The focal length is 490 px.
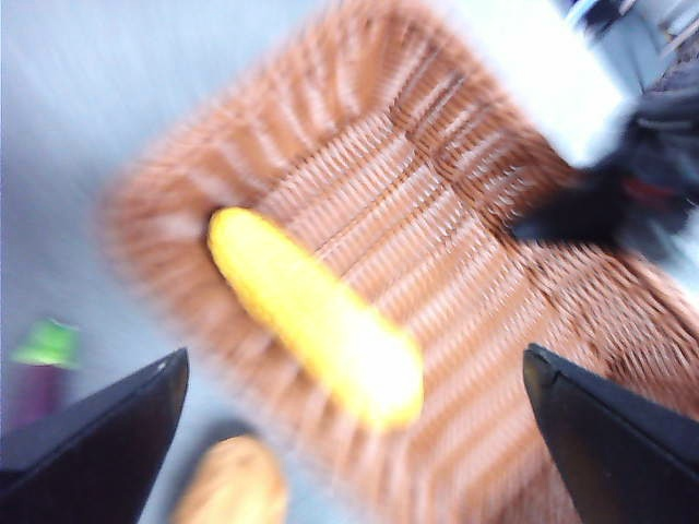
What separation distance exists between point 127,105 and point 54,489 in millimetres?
366

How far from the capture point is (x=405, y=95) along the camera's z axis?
339mm

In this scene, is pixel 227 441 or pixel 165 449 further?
pixel 227 441

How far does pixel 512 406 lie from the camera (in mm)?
333

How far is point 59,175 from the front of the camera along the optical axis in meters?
0.346

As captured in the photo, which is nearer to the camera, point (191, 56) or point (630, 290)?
point (630, 290)

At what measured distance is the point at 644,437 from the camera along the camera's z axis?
8.4cm

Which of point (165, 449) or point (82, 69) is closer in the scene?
point (165, 449)

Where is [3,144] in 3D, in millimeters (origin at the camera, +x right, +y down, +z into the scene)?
(-241, -81, 338)

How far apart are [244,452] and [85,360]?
4.65 inches

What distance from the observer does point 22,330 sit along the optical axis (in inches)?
12.08

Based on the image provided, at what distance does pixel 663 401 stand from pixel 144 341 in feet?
1.122

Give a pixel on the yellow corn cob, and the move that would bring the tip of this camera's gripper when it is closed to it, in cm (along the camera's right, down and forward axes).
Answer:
(318,317), offset (-2.2, 0.4, 14.9)

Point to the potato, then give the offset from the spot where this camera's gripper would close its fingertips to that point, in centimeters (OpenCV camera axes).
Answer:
(235, 480), offset (-6.8, 9.5, 14.6)

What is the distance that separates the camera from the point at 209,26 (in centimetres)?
42.7

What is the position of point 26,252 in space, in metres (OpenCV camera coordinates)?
(-0.214, -0.006, 0.322)

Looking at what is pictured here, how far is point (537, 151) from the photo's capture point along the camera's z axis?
0.307 metres

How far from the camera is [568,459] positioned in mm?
103

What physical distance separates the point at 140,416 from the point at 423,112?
0.939ft
